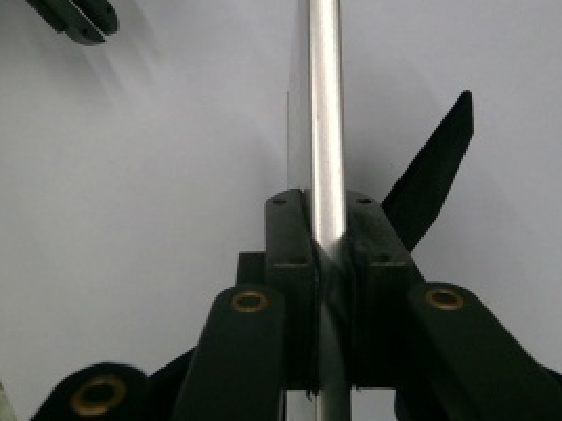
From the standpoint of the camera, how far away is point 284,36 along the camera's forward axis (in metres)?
0.293

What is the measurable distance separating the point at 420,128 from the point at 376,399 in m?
0.160

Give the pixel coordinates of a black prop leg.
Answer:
(433, 164)

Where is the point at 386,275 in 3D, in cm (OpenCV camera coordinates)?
(1.8, 1.1, 7.7)

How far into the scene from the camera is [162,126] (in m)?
0.282

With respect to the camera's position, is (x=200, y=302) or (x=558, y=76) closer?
(x=200, y=302)

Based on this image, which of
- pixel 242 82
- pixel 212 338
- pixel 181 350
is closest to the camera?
pixel 212 338

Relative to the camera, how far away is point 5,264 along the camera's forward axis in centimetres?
26.7

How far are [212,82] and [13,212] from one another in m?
0.145

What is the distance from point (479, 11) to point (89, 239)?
28.8 centimetres

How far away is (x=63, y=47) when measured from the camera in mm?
291

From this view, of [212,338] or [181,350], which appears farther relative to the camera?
[181,350]

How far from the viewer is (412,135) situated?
28.0 cm

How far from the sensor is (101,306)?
263 mm

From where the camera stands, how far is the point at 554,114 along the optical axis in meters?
0.283

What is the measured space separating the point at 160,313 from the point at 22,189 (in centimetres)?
11.5

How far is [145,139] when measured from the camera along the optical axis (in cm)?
28.0

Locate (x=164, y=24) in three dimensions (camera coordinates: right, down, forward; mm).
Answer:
(-77, -123, 294)
